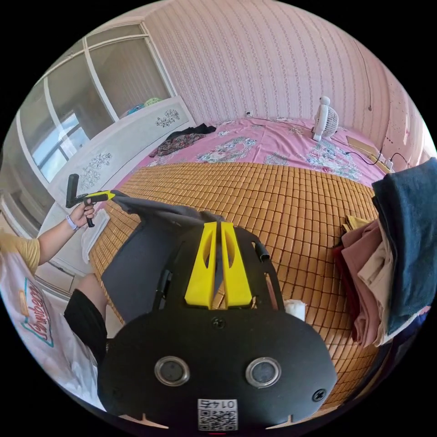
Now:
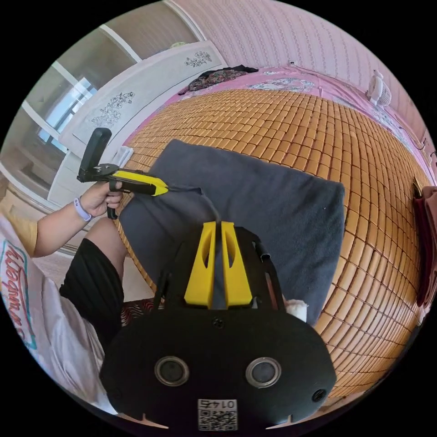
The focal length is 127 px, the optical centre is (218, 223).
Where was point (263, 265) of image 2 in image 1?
on the gripper
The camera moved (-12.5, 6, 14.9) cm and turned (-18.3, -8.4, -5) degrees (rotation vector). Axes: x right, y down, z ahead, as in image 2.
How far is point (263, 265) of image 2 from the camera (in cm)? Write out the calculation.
Same point in image 1: it moves with the camera, so can't triangulate
Estimated depth ≈ 7.5 cm
